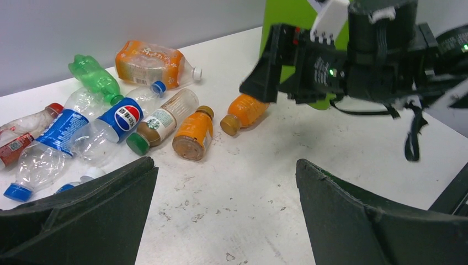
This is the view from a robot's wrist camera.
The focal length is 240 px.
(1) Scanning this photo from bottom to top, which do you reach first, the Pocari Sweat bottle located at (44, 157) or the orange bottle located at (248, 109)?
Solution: the Pocari Sweat bottle
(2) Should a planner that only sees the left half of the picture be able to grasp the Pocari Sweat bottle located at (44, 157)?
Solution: yes
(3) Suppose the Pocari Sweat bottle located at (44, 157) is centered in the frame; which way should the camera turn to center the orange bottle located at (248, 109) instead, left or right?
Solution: right
